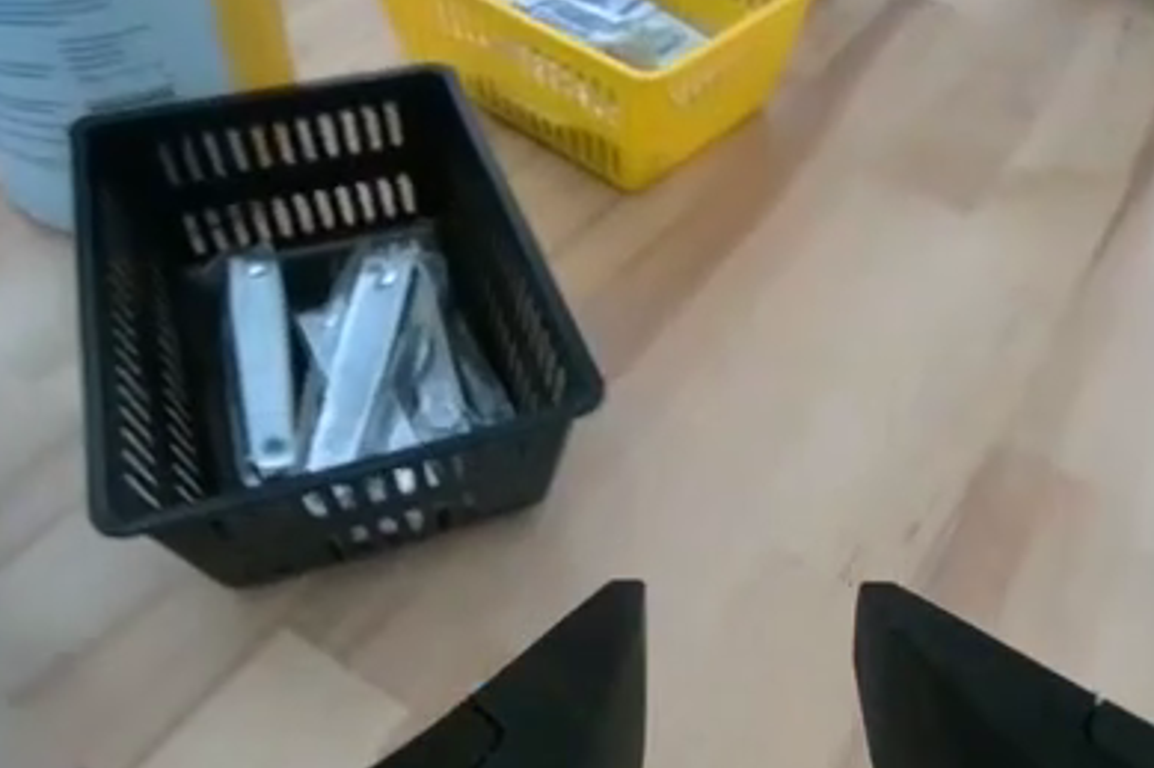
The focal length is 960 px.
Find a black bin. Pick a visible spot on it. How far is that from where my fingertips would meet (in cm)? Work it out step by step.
Where the fingertips would meet: at (758, 633), depth ≈ 11.0 cm
Black bin: at (310, 164), depth ≈ 30.7 cm
Ahead = object depth − fingertip depth = 30.7 − 11.0 = 19.7 cm
Right of the fingertips ≈ -12.5 cm
Down from the fingertips ≈ -11.6 cm
Total distance = √(ahead² + right² + down²) = √(19.7² + (-12.5)² + (-11.6)²) = 26.1 cm
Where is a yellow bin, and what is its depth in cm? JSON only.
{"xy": [618, 117], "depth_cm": 32.4}
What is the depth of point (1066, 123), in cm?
40.8
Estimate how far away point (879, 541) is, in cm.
27.2
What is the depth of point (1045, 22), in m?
0.461
